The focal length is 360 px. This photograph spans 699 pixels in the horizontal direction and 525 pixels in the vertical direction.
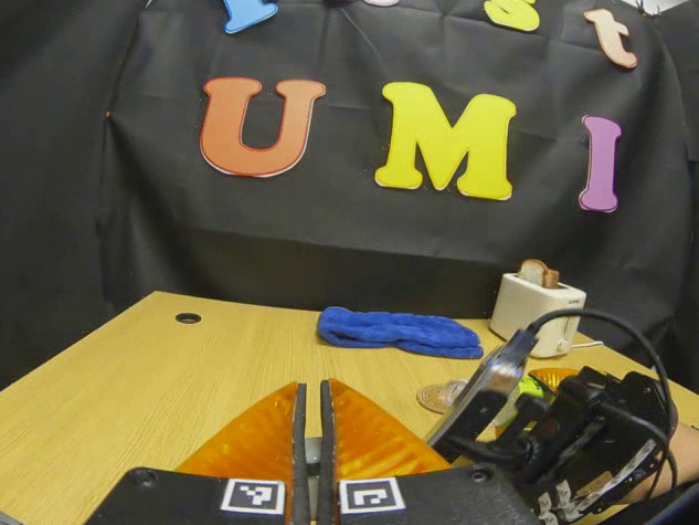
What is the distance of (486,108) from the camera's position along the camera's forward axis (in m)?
0.761

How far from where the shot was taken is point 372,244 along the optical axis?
0.796 m

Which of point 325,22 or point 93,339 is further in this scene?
point 325,22

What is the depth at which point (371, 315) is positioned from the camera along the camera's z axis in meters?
0.717

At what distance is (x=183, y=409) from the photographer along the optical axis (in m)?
0.363

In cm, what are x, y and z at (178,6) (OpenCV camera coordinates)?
(-49.2, -87.7, 69.8)

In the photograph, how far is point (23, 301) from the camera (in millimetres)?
539

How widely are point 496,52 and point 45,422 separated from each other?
1.239m

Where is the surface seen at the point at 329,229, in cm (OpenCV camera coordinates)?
(-4.4, -8.5, 79.4)

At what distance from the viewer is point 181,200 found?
0.774 m

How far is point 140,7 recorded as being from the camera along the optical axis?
0.656 metres

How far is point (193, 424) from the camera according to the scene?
0.338 meters

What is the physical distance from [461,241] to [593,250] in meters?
0.404

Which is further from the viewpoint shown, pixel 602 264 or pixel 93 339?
pixel 602 264

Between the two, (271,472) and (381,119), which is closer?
(271,472)

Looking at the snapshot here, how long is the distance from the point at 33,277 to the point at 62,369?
1.340 feet

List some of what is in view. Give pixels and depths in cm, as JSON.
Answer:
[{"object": "coaster", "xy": [440, 396], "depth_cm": 48.1}, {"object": "white toaster", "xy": [537, 304], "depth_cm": 63.5}, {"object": "wooden table", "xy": [123, 387], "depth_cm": 36.5}, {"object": "blue cloth", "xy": [399, 332], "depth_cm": 66.2}]

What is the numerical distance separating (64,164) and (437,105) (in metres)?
0.929
